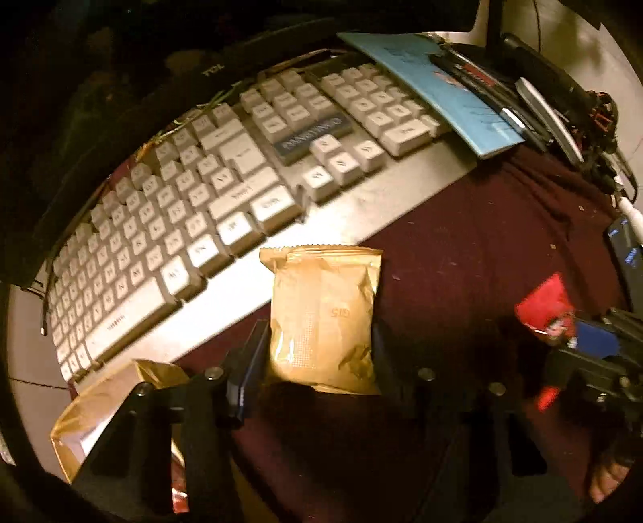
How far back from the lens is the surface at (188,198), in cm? That's 14.3 cm.
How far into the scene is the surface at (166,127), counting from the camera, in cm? Estimated at 15.9 cm.
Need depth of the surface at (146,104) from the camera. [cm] About 12.8 cm.
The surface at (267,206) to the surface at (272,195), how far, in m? Roughly 0.007 m.
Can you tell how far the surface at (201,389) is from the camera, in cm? 6.7 cm, roughly.
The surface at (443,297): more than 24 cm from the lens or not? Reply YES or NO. NO.
